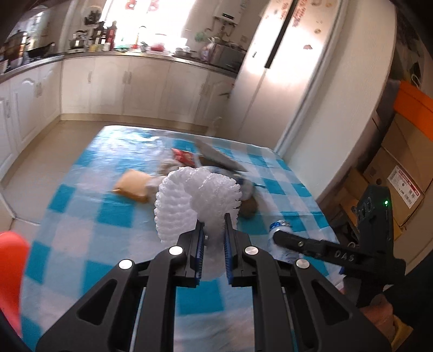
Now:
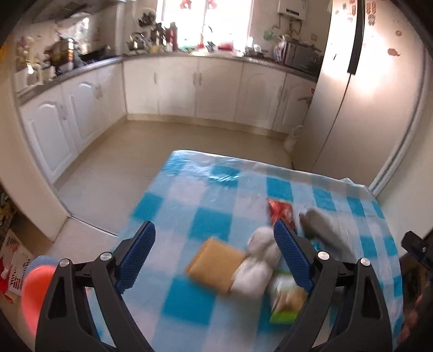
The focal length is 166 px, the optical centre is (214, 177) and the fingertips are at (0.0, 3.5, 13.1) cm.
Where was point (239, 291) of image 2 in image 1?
[150, 193]
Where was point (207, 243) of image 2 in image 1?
[127, 171]
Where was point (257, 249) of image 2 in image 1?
[162, 168]
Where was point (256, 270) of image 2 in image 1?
[161, 177]
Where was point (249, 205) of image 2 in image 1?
[160, 154]
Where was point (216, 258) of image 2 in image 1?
[133, 179]
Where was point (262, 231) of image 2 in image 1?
[166, 161]
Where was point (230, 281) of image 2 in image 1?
[144, 190]
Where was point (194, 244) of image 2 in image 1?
[118, 175]
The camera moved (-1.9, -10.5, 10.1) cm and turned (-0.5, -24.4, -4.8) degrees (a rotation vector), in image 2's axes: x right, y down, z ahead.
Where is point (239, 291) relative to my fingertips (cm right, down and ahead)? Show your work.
In image 1: (150, 193)
Lens distortion: too large to triangulate
Depth ≈ 14.9 cm
Right of the camera ≈ 2.7 cm
Down from the camera ≈ 12.6 cm
From the fingertips = (right, down, depth) − fingertips = (2.7, 12.6, 14.9) − (0.0, 3.5, 13.1) = (2.7, 9.1, 1.8) cm
Between the fingers? no
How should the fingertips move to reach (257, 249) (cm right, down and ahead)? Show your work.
In image 1: (162, 168)
Lens distortion: too large to triangulate
Depth ≈ 18.2 cm
Right of the camera ≈ 5.2 cm
Down from the camera ≈ 8.7 cm
From the fingertips = (right, down, depth) − fingertips = (5.2, 8.7, 18.2) − (0.0, 3.5, 13.1) = (5.2, 5.2, 5.1) cm
Between the fingers? no
